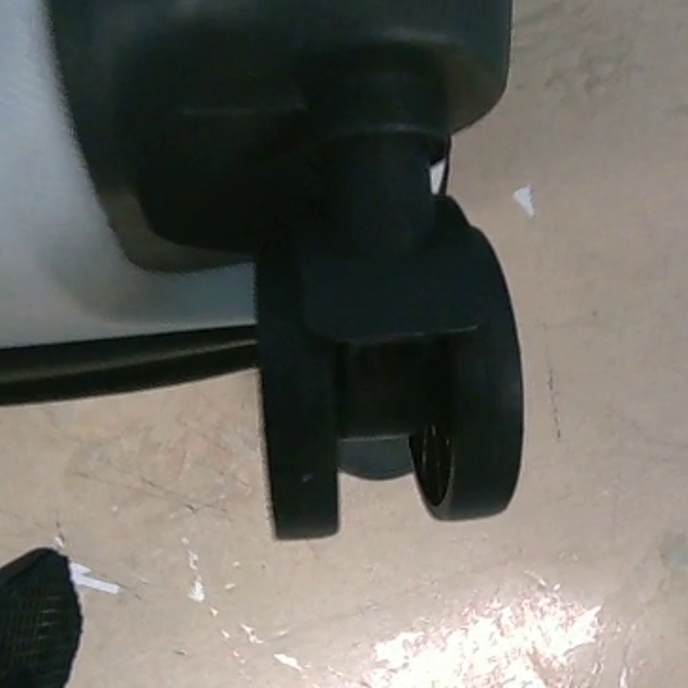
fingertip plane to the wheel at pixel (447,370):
0.032 m
